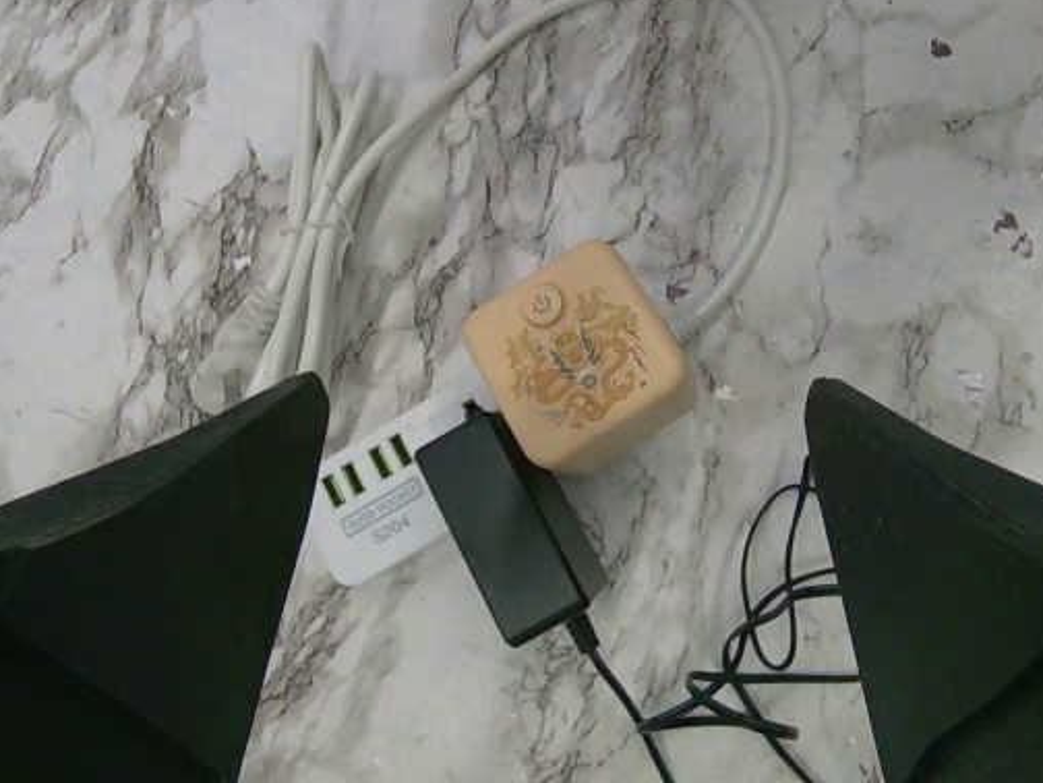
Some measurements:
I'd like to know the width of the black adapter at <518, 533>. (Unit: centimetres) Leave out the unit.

4.1

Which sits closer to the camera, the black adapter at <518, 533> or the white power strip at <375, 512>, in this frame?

black adapter

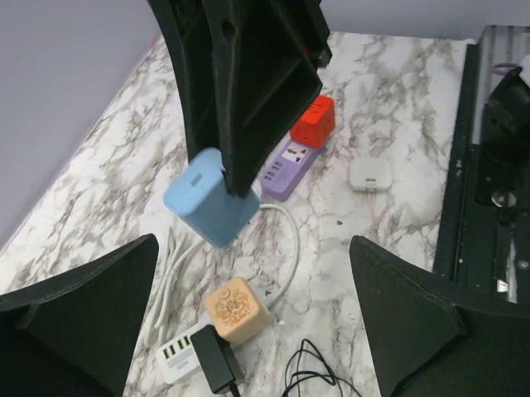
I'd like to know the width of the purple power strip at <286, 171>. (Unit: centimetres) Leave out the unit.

5.2

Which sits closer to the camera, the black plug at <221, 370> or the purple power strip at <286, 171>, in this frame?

black plug

